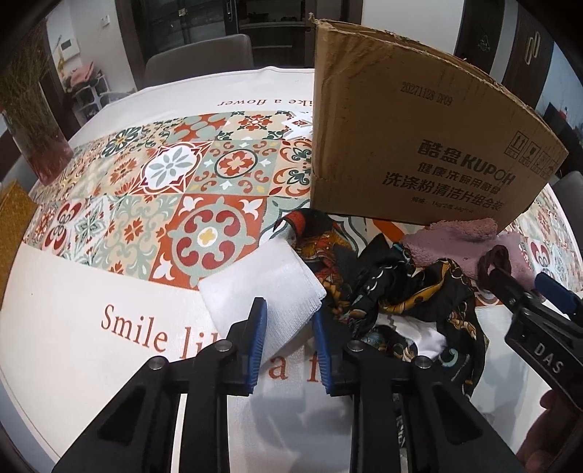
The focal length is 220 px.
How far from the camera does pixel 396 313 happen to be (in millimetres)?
140

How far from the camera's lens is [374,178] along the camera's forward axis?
0.495ft

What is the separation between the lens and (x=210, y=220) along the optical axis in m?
0.199

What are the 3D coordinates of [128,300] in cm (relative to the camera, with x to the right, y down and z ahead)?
(-14.2, 4.7, 15.8)

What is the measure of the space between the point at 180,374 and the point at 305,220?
0.124 m

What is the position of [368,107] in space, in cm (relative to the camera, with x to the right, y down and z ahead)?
(4.4, -7.8, 10.1)

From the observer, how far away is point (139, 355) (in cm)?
13.5

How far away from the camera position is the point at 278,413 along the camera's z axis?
0.120m

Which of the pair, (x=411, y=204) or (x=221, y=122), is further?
(x=221, y=122)

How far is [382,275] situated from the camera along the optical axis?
124 mm

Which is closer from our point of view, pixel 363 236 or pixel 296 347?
pixel 296 347

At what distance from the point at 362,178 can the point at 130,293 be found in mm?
217

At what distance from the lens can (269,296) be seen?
0.429ft

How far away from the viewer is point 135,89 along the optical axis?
1101 millimetres

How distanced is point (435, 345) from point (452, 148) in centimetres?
14.1

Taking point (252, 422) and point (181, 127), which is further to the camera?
point (181, 127)

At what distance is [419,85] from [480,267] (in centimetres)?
16.8

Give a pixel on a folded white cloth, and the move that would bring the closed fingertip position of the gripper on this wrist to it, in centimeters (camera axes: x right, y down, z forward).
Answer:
(266, 291), offset (-1.3, -0.8, 0.2)
